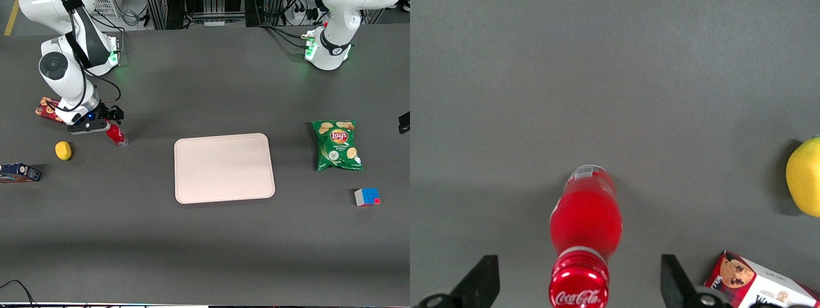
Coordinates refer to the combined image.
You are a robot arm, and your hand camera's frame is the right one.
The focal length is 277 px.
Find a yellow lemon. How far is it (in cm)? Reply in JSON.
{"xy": [804, 176], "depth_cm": 27.4}
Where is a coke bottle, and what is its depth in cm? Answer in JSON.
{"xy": [584, 236], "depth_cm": 16.9}
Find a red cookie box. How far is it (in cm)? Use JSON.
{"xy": [757, 283], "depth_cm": 28.7}
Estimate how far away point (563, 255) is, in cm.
14.8
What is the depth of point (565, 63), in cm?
28.1
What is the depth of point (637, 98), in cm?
28.9
